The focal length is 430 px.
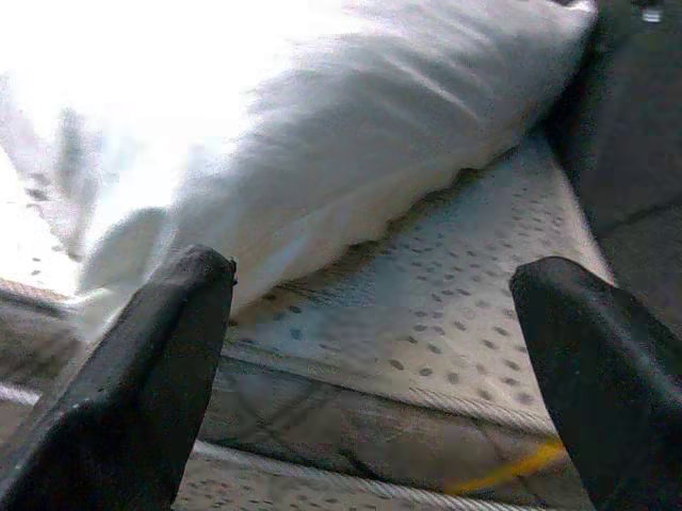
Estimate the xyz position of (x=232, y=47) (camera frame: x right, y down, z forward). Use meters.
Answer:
(-0.051, -0.094, 0.200)

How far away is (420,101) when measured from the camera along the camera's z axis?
252 millimetres

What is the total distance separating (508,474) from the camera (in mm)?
242

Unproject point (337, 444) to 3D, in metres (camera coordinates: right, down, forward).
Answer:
(-0.003, 0.111, 0.247)

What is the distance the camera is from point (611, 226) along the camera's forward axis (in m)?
0.370

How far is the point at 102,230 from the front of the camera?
16.8cm

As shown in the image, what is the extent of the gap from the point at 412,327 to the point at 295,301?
0.250 feet

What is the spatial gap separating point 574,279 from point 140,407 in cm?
7.7

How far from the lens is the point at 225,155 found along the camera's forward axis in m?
0.165

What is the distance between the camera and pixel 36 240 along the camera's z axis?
0.287 meters

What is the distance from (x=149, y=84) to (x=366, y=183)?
0.108 metres

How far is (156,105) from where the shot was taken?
178 mm

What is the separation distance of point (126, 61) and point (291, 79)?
80 mm

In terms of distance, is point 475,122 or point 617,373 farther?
point 475,122

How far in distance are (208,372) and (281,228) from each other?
0.330ft

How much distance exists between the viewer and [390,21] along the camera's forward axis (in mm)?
261

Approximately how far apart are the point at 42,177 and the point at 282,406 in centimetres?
19.7

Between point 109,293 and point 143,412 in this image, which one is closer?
point 143,412

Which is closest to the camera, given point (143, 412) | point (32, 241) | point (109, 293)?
point (143, 412)

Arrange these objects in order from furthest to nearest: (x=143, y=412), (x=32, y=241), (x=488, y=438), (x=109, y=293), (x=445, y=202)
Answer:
1. (x=445, y=202)
2. (x=32, y=241)
3. (x=488, y=438)
4. (x=109, y=293)
5. (x=143, y=412)

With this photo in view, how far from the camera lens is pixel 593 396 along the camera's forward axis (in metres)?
0.072

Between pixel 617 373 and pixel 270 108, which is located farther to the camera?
pixel 270 108

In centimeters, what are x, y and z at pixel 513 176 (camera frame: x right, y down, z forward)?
(17.8, -7.8, 45.5)
